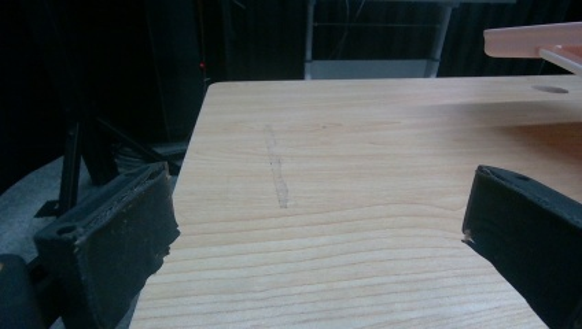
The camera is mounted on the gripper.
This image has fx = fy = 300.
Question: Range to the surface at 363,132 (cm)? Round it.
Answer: 35 centimetres

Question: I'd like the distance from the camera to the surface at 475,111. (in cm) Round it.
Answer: 41 centimetres

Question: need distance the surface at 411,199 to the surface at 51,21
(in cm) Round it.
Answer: 94 centimetres

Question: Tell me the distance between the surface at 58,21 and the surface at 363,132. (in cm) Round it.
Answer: 85 centimetres

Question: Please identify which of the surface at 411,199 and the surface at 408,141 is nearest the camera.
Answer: the surface at 411,199

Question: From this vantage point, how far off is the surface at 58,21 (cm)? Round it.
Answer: 75 centimetres

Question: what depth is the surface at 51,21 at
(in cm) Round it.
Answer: 74 centimetres

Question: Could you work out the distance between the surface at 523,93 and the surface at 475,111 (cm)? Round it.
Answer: 14 centimetres

